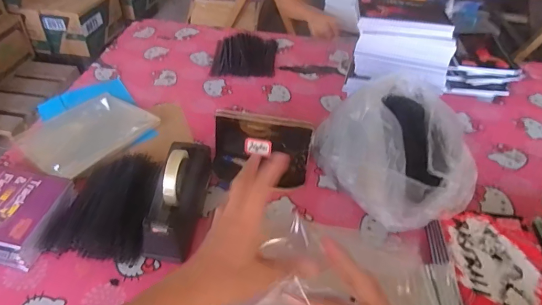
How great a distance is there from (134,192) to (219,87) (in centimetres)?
44.4

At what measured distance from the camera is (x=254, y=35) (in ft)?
4.148

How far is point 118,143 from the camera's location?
873mm

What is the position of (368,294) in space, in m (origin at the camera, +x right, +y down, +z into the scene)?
(0.082, 0.120, 0.355)

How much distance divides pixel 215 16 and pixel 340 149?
2061mm

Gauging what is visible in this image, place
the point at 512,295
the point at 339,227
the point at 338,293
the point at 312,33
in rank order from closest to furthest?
the point at 338,293, the point at 512,295, the point at 339,227, the point at 312,33

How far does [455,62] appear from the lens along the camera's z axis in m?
1.076

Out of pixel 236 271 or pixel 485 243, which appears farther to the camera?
pixel 485 243

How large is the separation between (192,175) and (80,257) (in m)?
0.235

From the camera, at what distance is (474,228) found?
709mm

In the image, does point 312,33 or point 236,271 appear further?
point 312,33

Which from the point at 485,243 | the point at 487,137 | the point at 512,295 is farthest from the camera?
the point at 487,137

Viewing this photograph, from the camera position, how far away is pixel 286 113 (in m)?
1.031

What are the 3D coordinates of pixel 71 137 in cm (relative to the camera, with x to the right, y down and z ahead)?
(-46.1, -3.6, 88.5)

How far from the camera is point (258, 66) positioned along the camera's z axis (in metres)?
1.130

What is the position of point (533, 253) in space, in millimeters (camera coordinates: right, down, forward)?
(427, 162, 688)

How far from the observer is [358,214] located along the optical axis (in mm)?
779

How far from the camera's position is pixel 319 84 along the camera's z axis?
3.655 ft

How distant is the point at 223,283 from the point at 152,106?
0.704 meters

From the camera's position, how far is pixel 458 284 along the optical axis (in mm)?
626

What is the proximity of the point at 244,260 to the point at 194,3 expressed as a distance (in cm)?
246.6

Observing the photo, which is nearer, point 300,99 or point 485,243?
point 485,243

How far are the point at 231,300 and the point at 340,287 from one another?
106 millimetres
